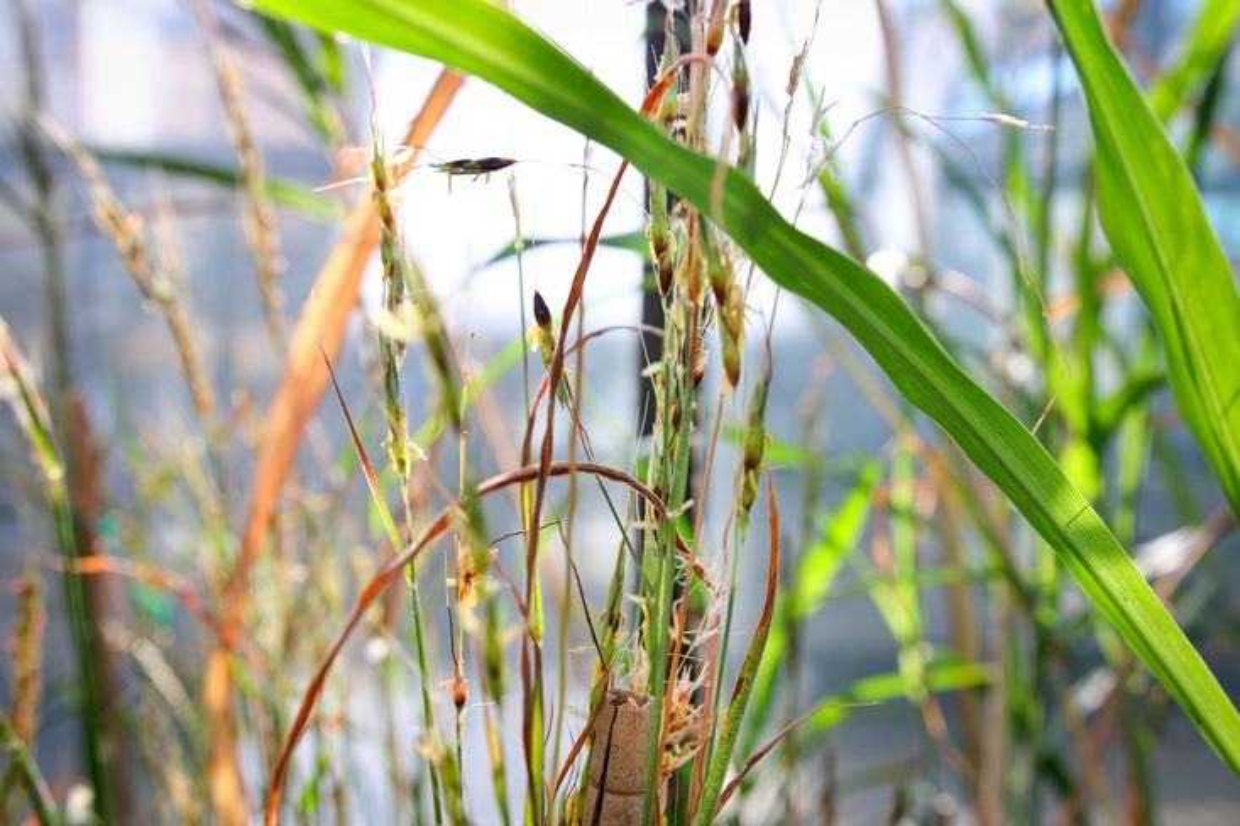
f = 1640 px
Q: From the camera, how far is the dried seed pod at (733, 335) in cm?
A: 26.1 centimeters
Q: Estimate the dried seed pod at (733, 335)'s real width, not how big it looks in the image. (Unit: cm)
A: 0.4 centimeters
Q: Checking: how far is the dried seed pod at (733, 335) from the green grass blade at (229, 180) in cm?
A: 27.6 centimeters
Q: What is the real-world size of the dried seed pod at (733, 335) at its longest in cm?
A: 1.5 centimeters
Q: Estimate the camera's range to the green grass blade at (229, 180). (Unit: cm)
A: 49.4 centimeters
